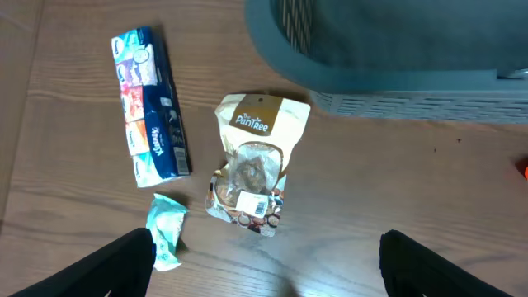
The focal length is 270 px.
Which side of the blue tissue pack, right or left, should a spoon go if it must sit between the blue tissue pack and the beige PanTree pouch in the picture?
right
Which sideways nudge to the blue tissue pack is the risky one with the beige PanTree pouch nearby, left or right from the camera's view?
right
